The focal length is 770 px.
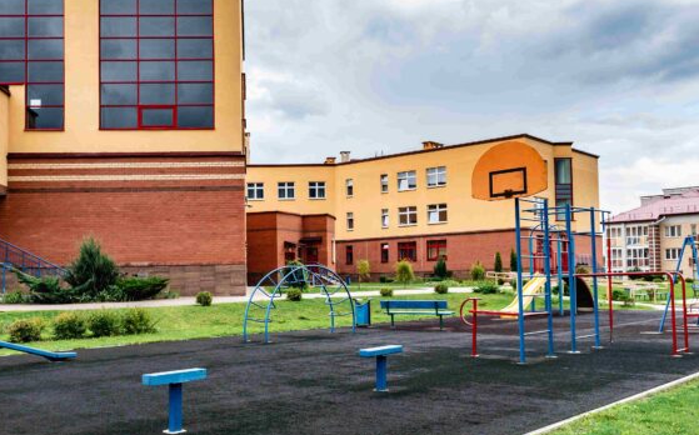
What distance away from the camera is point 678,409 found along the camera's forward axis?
9104 millimetres

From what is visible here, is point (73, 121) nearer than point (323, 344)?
No

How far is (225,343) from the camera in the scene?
17207 mm

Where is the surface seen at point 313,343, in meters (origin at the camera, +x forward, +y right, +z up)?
(17.28, -0.82, -2.78)

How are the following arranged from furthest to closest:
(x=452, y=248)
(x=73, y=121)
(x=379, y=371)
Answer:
(x=452, y=248) → (x=73, y=121) → (x=379, y=371)

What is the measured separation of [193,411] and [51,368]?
16.3 feet

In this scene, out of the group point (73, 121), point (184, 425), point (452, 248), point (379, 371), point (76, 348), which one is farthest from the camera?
point (452, 248)

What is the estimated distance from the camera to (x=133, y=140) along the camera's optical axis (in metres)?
32.7

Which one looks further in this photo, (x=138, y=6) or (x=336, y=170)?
(x=336, y=170)

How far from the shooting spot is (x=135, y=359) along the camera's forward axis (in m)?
14.0

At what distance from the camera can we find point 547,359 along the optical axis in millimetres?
14467

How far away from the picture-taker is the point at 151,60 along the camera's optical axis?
33576 mm

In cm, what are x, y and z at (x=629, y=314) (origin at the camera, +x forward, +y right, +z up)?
(2939, 1013, -350)

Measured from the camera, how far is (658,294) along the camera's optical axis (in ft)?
148

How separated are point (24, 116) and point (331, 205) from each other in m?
36.7

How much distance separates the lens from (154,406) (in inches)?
366

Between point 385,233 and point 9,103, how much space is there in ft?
117

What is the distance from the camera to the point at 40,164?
31758 millimetres

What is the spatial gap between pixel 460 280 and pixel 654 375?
42740 mm

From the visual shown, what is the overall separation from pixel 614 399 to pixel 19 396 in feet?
25.1

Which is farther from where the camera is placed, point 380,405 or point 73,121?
point 73,121

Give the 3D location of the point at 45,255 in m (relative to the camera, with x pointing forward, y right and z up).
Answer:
(31.60, -12.77, -1.62)

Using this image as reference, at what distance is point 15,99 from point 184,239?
9.48m
